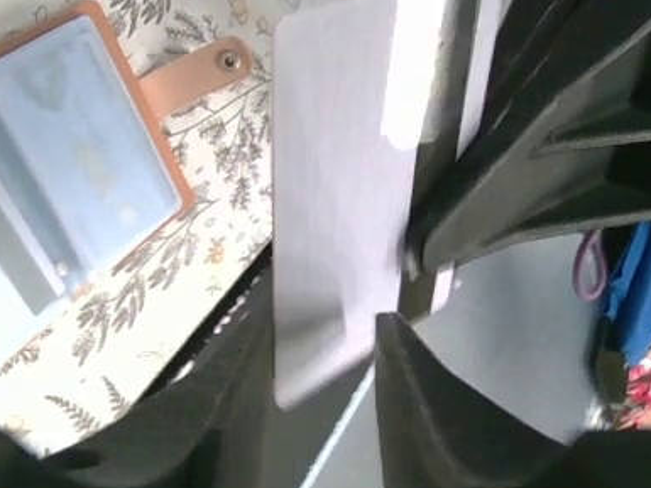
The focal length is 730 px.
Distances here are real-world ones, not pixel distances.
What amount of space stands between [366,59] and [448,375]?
0.054 m

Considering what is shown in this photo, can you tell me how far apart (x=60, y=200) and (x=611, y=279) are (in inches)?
29.76

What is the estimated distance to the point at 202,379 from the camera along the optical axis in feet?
0.339

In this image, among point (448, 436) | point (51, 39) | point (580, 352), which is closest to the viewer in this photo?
point (448, 436)

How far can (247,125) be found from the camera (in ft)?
1.290

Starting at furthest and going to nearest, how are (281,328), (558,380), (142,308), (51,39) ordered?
1. (558,380)
2. (142,308)
3. (51,39)
4. (281,328)

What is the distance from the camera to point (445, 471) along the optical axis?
0.065 m

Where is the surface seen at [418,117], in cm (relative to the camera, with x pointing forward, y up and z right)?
(13.8, 2.4, 1.8)

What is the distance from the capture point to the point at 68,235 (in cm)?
29.8

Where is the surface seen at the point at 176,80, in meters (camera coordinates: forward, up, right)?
(0.352, 0.080, -0.072)

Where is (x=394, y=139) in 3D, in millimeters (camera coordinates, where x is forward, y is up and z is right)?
(137, 20, 13)

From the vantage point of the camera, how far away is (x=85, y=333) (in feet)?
1.043

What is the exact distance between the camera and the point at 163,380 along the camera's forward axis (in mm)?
353

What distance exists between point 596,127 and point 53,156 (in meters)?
0.213

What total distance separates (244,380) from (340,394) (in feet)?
1.197

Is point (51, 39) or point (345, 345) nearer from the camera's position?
point (345, 345)

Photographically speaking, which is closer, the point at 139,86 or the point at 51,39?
the point at 51,39

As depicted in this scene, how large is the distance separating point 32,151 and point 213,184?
0.107 metres

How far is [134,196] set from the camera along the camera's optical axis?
325 mm

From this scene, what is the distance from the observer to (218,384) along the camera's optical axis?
0.330ft

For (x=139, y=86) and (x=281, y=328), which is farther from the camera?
(x=139, y=86)

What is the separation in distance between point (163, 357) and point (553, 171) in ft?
0.779

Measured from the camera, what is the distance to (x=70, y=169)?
298mm
